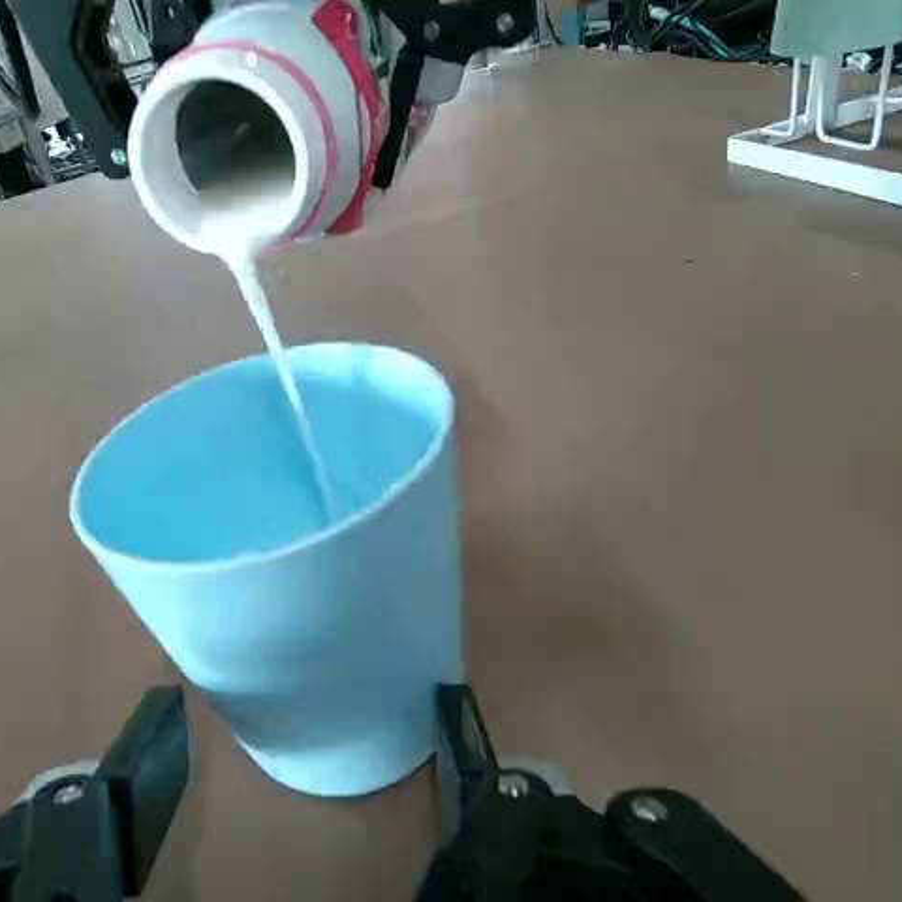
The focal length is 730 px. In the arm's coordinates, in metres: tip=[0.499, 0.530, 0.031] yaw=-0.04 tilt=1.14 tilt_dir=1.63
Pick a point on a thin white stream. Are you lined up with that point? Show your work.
Thin white stream: at (286, 378)
Where the gripper would land if lowered straight down: (342, 782)
Gap right in the image ≈ 0.006 m (measured in the arm's xy plane; from this camera angle, the point appears left of the landing spot)
Gap up in the image ≈ 0.045 m
Image right, in the arm's axes = (cos(yaw), sin(yaw)) = (cos(-0.04), sin(-0.04)) = (0.999, -0.040)
Image up, in the arm's axes = (-sin(yaw), cos(yaw)) = (0.040, 0.999)
Move = gap right × image right + gap up × image up = 0.006 × (0.999, -0.040) + 0.045 × (0.040, 0.999) = (0.008, 0.045) m
New position = tip + move = (0.499, 0.530) + (0.008, 0.045) = (0.507, 0.575) m
Distance to move = √(0.008² + 0.045²) = 0.046 m
Lined up (within 0.02 m)? 0.046 ≥ 0.02, so no
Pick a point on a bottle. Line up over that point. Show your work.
Bottle: at (258, 143)
Where the gripper would land if lowered straight down: (342, 782)
Gap right in the image ≈ 0.012 m (measured in the arm's xy plane; from this camera angle, the point appears left of the landing spot)
Gap up in the image ≈ 0.058 m
Image right, in the arm's axes = (cos(yaw), sin(yaw)) = (cos(-0.04), sin(-0.04)) = (0.999, -0.040)
Image up, in the arm's axes = (-sin(yaw), cos(yaw)) = (0.040, 0.999)
Move = gap right × image right + gap up × image up = 0.012 × (0.999, -0.040) + 0.058 × (0.040, 0.999) = (0.014, 0.057) m
New position = tip + move = (0.499, 0.530) + (0.014, 0.057) = (0.513, 0.587) m
Distance to move = √(0.014² + 0.057²) = 0.059 m
Lined up before moving (within 0.02 m)? 0.059 ≥ 0.02, so no
